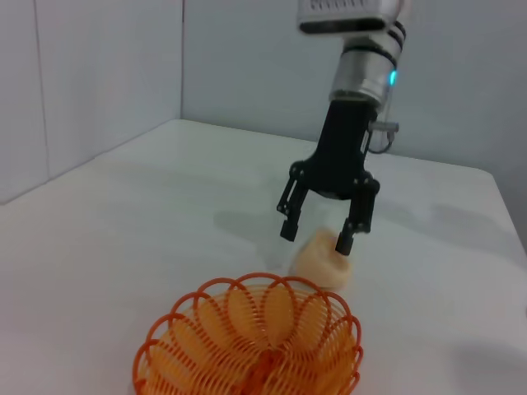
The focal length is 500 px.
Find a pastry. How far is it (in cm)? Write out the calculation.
Position in the image: (320, 262)
Edge pixels: (300, 248), (350, 268)
Size in the image = √((350 - 300)² + (268 - 248)²) = 54 px
Physical size ≈ 5.2 cm
Depth = focal length × physical size / size in the image = 500 × 5.2 / 54 = 48.1 cm
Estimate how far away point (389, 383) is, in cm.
38.3
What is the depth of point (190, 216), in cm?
60.4
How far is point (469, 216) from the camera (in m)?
0.69
